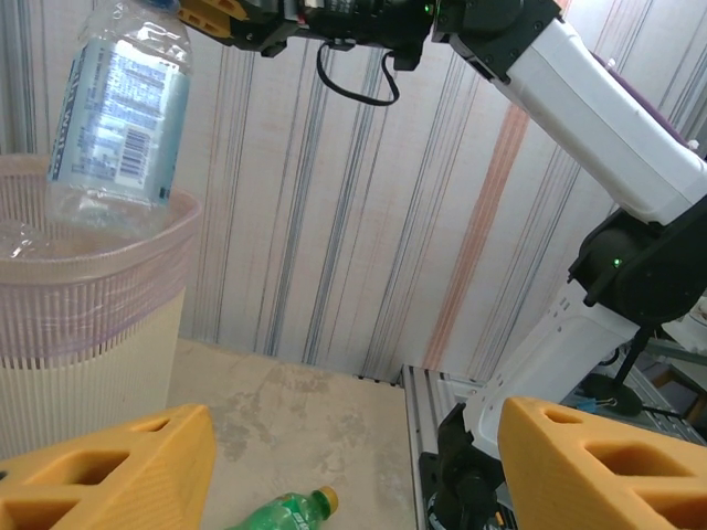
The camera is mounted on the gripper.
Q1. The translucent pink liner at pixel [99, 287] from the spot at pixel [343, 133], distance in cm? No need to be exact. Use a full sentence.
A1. The translucent pink liner at pixel [99, 287] and the spot at pixel [343, 133] sit about 44 centimetres from each other.

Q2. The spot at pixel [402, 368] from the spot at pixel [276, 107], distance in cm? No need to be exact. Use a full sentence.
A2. The spot at pixel [402, 368] and the spot at pixel [276, 107] sit about 51 centimetres from each other.

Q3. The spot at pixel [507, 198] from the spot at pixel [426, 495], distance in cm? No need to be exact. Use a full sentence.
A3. The spot at pixel [507, 198] and the spot at pixel [426, 495] sit about 45 centimetres from each other.

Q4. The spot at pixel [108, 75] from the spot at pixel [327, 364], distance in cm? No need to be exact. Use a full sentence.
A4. The spot at pixel [108, 75] and the spot at pixel [327, 364] sit about 64 centimetres from each other.

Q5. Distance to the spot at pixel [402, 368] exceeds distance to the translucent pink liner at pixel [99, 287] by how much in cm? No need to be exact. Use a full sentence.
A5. From the viewpoint, the spot at pixel [402, 368] is farther than the translucent pink liner at pixel [99, 287] by approximately 47 centimetres.

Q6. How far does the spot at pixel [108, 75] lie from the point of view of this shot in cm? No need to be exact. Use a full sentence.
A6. The photo places the spot at pixel [108, 75] at a depth of 30 centimetres.

